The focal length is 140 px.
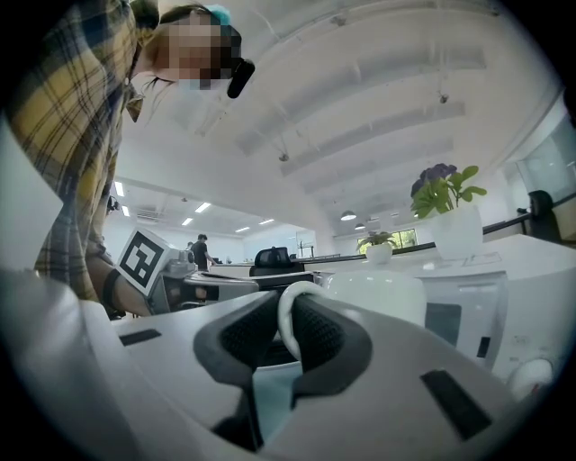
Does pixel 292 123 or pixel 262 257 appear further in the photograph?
pixel 292 123

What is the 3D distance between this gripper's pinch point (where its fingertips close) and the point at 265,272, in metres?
1.15

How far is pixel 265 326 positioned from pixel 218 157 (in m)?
3.20

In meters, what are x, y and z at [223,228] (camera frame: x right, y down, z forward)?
(-2.618, 0.016, 5.181)

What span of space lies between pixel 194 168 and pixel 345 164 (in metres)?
3.78

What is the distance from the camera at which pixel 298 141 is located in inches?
110.23

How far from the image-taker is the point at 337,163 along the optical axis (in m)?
3.55

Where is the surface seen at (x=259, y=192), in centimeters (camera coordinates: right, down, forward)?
(-73.2, -90.7, 334.9)

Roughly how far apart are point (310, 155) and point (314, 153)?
127 mm

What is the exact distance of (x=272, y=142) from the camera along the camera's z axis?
2638mm

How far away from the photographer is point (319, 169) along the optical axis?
12.502 ft

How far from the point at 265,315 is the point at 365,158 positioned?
4.39m

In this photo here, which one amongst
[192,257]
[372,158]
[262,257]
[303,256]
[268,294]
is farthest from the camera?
[303,256]

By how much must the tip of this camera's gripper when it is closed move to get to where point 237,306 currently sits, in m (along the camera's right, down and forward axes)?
(-0.025, -0.004, -0.032)

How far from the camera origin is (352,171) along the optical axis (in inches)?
151.83

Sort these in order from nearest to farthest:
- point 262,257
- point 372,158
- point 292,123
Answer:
1. point 262,257
2. point 292,123
3. point 372,158

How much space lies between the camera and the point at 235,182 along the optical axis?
2809 mm

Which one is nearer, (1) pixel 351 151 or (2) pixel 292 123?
(2) pixel 292 123

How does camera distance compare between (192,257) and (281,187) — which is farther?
(281,187)

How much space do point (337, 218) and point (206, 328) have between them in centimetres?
602.4

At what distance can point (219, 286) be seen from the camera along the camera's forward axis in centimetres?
15.0

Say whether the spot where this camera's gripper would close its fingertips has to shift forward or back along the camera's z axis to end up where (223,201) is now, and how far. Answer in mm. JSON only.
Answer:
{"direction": "forward", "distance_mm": 2492}

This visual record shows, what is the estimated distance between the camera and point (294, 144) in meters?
2.88

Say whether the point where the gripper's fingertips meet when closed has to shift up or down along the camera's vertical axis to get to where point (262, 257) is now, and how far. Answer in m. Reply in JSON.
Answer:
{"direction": "down", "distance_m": 0.214}

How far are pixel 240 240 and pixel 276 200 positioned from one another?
273.7 cm

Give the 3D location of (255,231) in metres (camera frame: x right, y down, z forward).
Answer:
(-1.382, 0.166, 5.537)

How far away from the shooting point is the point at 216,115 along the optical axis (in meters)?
1.79
